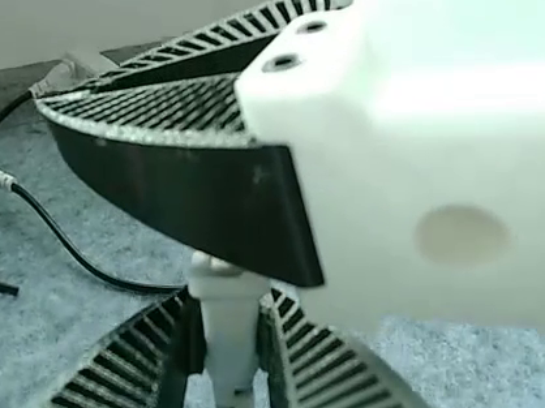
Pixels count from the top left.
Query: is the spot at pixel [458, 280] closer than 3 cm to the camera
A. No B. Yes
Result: A
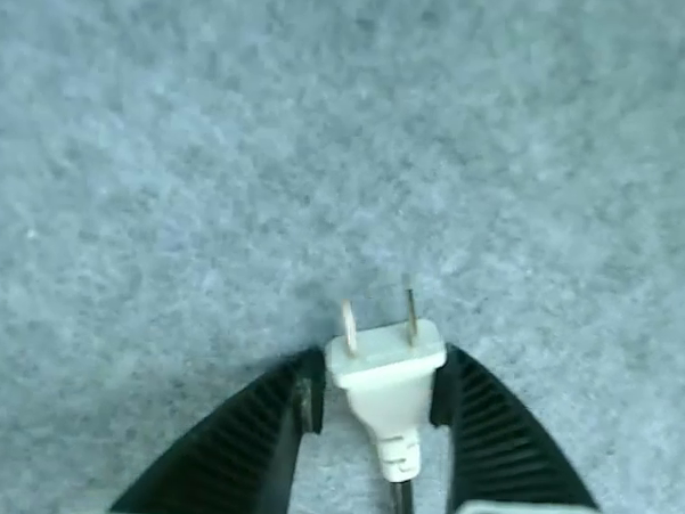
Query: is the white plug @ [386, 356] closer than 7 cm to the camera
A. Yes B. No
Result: B
